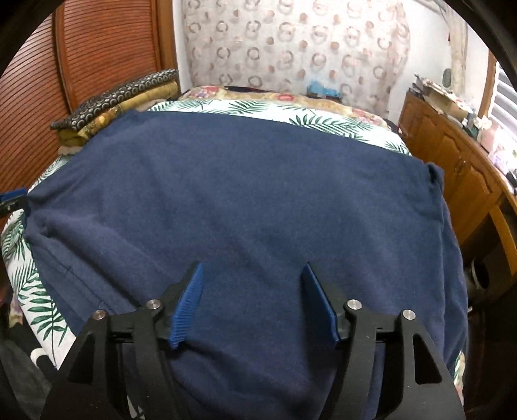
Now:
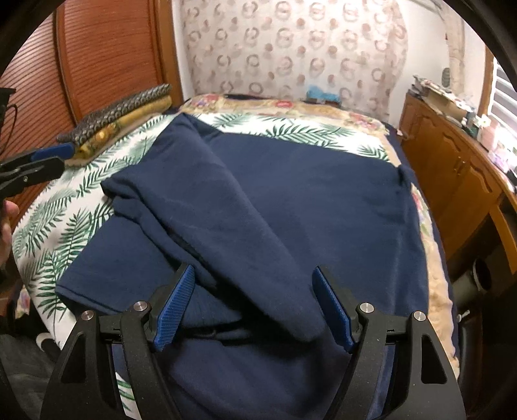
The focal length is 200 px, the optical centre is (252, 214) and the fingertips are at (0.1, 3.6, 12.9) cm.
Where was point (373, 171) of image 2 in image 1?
[407, 167]
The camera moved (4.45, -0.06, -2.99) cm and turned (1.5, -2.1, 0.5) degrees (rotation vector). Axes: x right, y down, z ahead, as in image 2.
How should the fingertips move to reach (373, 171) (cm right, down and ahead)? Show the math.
Same point in image 1: (407, 167)
Lens distortion: too large to triangulate
Depth ≈ 20.5 cm
Right of the camera ≈ 14.5 cm
Down from the camera ≈ -5.2 cm
From the fingertips = (right, down, depth) − fingertips = (14.5, -5.2, 20.5) − (0.1, 3.6, 12.9) = (14.4, -8.8, 7.6) cm
Is that point where the fingertips would close? no
